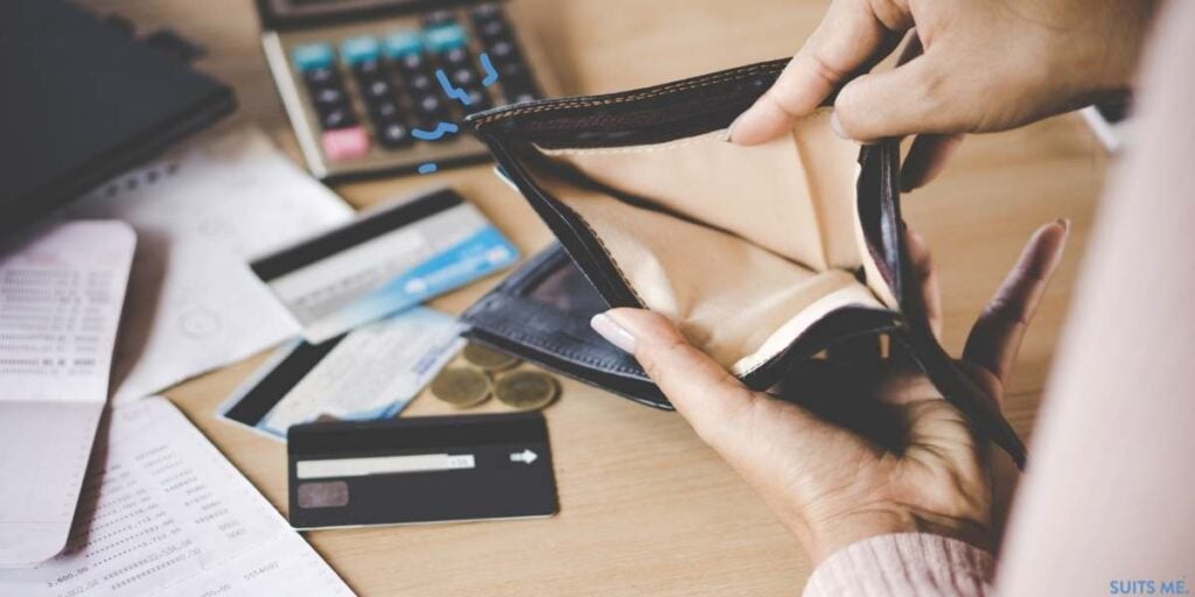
**What is the longest dimension of the white bank card located at (x=385, y=262)? [centimeters] No need to be exact. Write numbers in words.**
Eight centimetres

**How wide does the open wallet located at (x=707, y=237) measure? [centimeters] No need to be exact. Write numbers in words.**
Eleven centimetres

**Longest side of the black credit card located at (x=420, y=469) — how long? [centimeters] No need to be exact. Write numbers in words.**
Eight centimetres

**In this picture, how far from the camera is the black credit card located at (x=420, y=469)? [centimeters] No need to be exact. Write numbers in words.**
Fifty-one centimetres

